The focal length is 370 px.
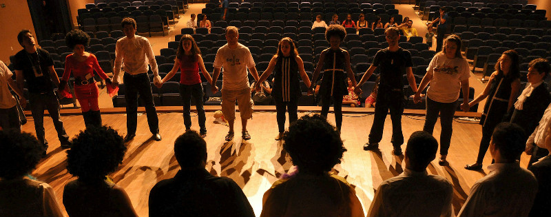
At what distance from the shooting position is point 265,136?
4.74 metres

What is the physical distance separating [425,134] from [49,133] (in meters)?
4.80

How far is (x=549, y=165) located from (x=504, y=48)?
26.8 feet

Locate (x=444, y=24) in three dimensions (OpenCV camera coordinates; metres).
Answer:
(4.48, -2.23, 9.80)

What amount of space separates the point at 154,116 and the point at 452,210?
3643mm

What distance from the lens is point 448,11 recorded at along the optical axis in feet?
43.7

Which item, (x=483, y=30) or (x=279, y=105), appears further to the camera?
(x=483, y=30)

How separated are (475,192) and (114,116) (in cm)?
496

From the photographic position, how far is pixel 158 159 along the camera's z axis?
4.16 meters

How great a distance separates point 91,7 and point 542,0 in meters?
17.3

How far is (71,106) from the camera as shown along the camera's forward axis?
290 inches

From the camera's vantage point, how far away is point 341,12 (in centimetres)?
1261

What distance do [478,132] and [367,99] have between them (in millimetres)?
1747

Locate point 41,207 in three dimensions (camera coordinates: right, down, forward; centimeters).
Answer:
(-124, 52, 196)

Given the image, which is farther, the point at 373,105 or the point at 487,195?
the point at 373,105

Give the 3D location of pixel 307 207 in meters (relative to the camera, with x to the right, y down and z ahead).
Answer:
(0.16, 0.48, 1.80)

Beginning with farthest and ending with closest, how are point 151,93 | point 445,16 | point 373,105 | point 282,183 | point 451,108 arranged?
point 445,16
point 373,105
point 151,93
point 451,108
point 282,183

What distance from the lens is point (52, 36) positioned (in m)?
10.5

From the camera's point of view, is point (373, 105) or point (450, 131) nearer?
point (450, 131)

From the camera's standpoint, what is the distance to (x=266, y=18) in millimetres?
12203

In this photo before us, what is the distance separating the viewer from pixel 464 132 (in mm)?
4812

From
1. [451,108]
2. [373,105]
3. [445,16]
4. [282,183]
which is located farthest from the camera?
[445,16]

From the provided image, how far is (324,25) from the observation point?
1059 cm
